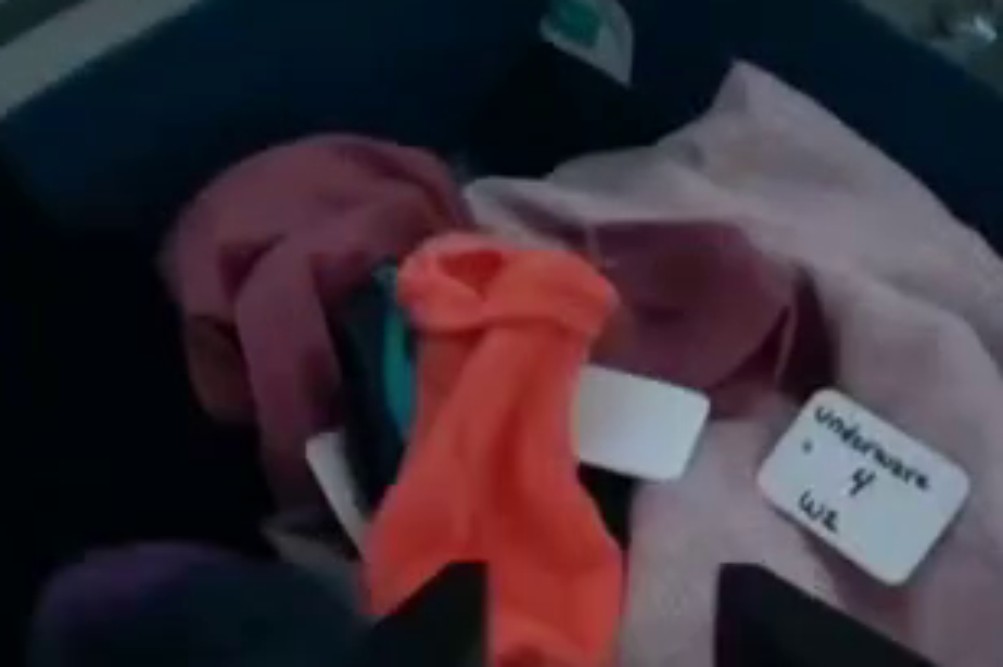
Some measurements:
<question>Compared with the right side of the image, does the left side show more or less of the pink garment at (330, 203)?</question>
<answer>More</answer>
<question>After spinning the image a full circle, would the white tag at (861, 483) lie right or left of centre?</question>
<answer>Right</answer>
